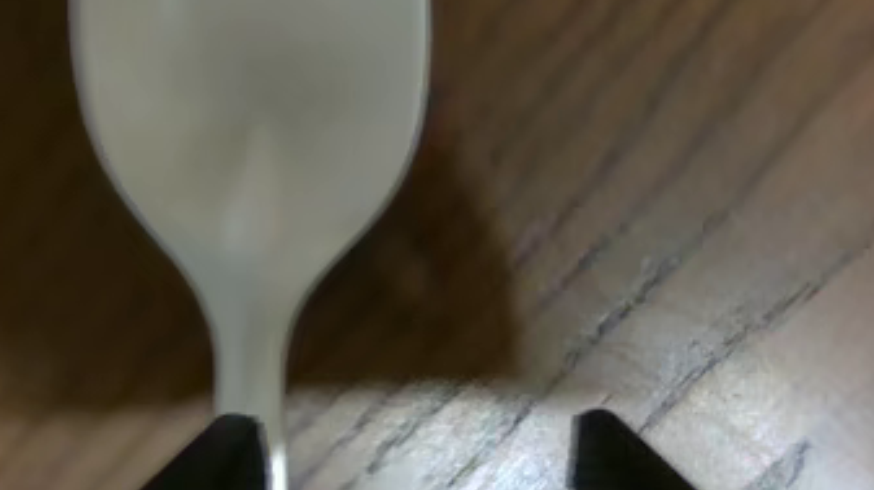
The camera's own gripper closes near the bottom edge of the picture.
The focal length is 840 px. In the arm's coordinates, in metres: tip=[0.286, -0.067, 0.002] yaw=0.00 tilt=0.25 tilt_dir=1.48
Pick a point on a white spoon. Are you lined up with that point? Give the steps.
White spoon: pixel (252, 22)
Going straight down, the gripper lands at: (400, 410)
Offset right in the picture ≈ -0.019 m
Offset up in the picture ≈ 0.051 m
Picture right, in the arm's axes = (cos(yaw), sin(yaw)) = (cos(0.00), sin(0.00)) = (1.000, 0.000)
Picture up, in the arm's axes = (-sin(yaw), cos(yaw)) = (0.000, 1.000)
Move = offset right * picture right + offset up * picture up = -0.019 * (1.000, 0.000) + 0.051 * (0.000, 1.000) = (-0.019, 0.051) m
New position = tip + move = (0.286, -0.067) + (-0.019, 0.051) = (0.267, -0.016) m
Length of the move = sqrt((-0.019)^2 + 0.051^2) = 0.054 m
Lined up (within 0.02 m)? 0.054 >= 0.02, so no
